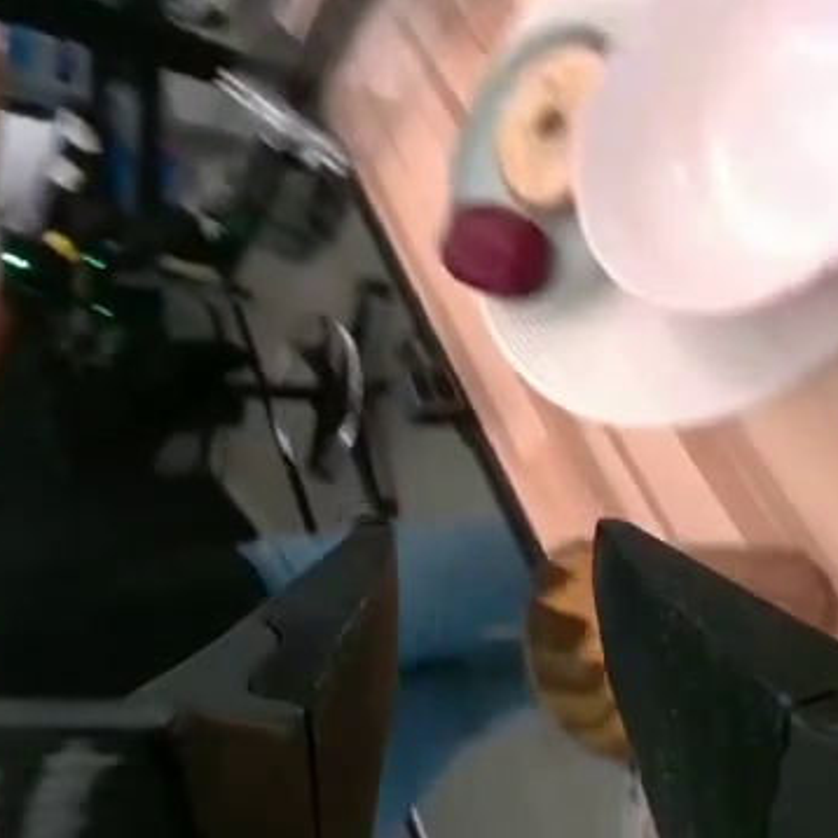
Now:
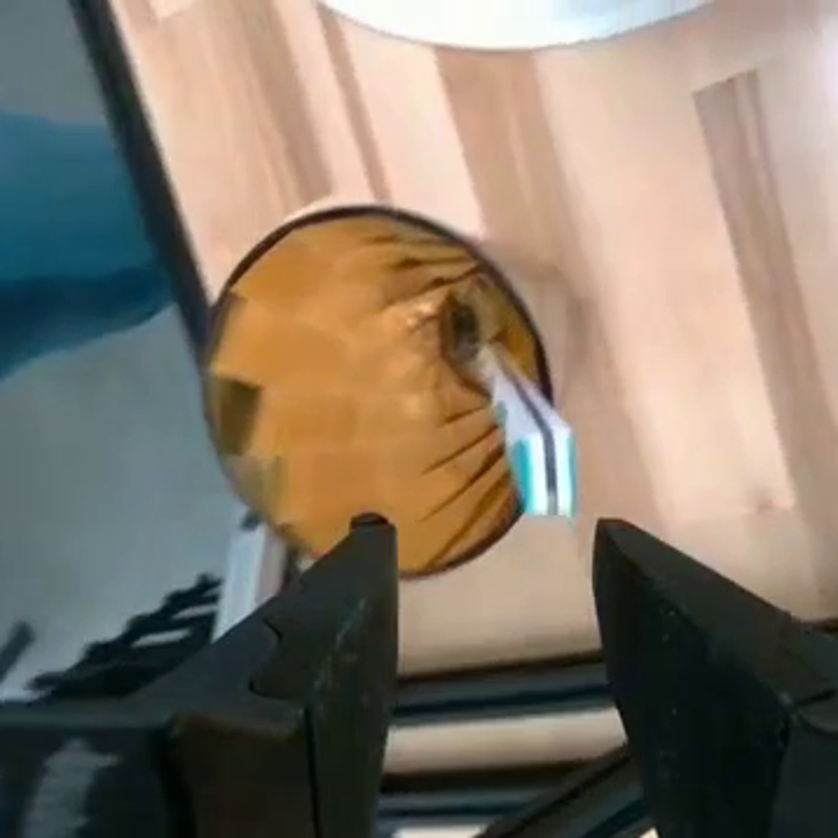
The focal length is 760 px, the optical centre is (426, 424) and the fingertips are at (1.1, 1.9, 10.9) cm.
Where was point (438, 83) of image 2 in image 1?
[686, 454]
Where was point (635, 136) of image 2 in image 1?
[825, 455]
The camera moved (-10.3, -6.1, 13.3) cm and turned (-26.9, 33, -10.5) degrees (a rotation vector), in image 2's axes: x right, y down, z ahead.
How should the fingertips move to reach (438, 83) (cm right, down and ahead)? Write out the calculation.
Same point in image 1: (686, 454)
Lens distortion: small
Without the rotation = (686, 454) rotated by (26.9, -33, 10.5) degrees = (257, 80)
Disparity in x = 257 − 438 = -181 px
Pixels from centre = 257 − 426 = -169 px
Depth = (focal length × move right − pixels from centre × move ahead) ÷ disparity = (760 × (-10.3) − (-169) × 13.3) ÷ (-181) = (-7828 − (-2247.7)) ÷ (-181) = -5580.3 ÷ (-181) = 30.8 cm
Right of the camera = (x − centre x) × depth ÷ focal length = (438 − 426) × 30.8 ÷ 760 = 0.5 cm
Down from the camera = (y − centre y) × depth ÷ focal length = (83 − 424) × 30.8 ÷ 760 = -13.8 cm
Offset = (right, down, depth) − fingertips = (0.5, -13.8, 30.8) − (1.1, 1.9, 10.9) = (-0.6, -15.7, 19.9) cm
Between the fingers? no
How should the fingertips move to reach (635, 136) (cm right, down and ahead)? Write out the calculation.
Same point in image 1: (825, 455)
Lens distortion: small
Without the rotation = (825, 455) rotated by (26.9, -33, 10.5) degrees = (383, 119)
Disparity in x = 383 − 635 = -252 px
Pixels from centre = 383 − 426 = -43 px
Depth = (focal length × move right − pixels from centre × move ahead) ÷ disparity = (760 × (-10.3) − (-43) × 13.3) ÷ (-252) = (-7828 − (-571.9)) ÷ (-252) = -7256.1 ÷ (-252) = 28.8 cm
Right of the camera = (x − centre x) × depth ÷ focal length = (635 − 426) × 28.8 ÷ 760 = 7.9 cm
Down from the camera = (y − centre y) × depth ÷ focal length = (136 − 424) × 28.8 ÷ 760 = -10.9 cm
Offset = (right, down, depth) − fingertips = (7.9, -10.9, 28.8) − (1.1, 1.9, 10.9) = (6.8, -12.8, 17.9) cm
Between the fingers? no
